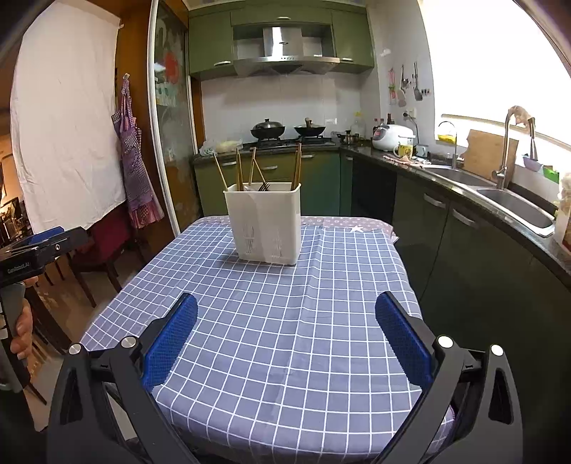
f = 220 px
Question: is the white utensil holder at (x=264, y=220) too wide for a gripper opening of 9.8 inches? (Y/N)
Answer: N

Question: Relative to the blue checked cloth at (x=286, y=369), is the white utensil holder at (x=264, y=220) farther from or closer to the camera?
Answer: farther

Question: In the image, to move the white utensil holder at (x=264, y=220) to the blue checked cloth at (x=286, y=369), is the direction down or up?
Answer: down

